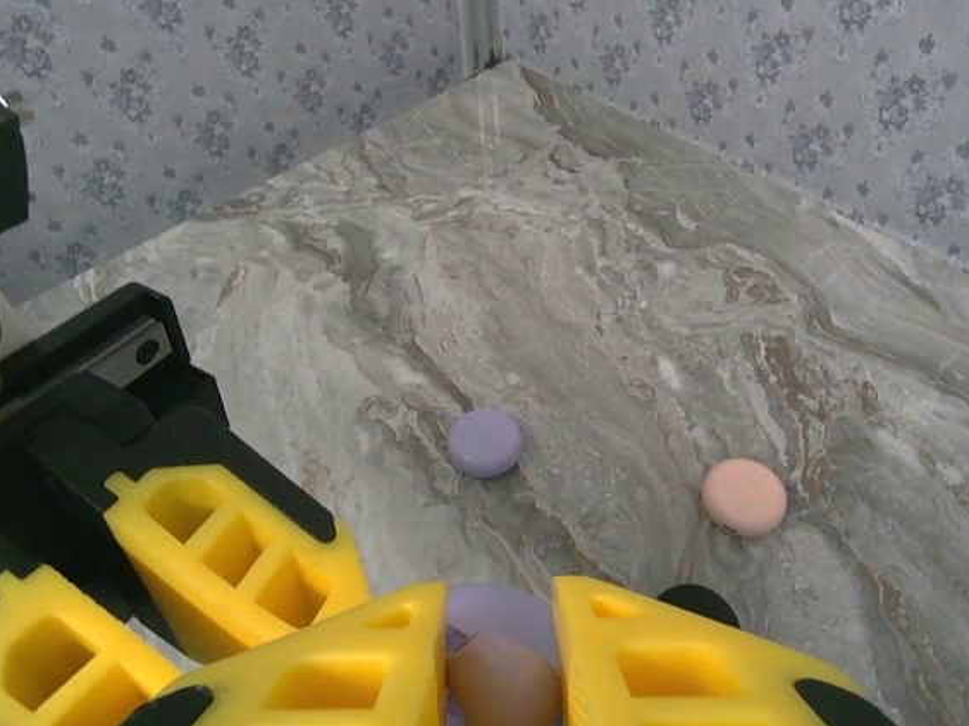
[request] For the small lavender disc, is its width over 2.4 centimetres?
[reply] Yes.
[request] Tell me the distance between the camera and the small lavender disc. [centimetres]
[reply] It's roughly 44.3 centimetres from the lens.
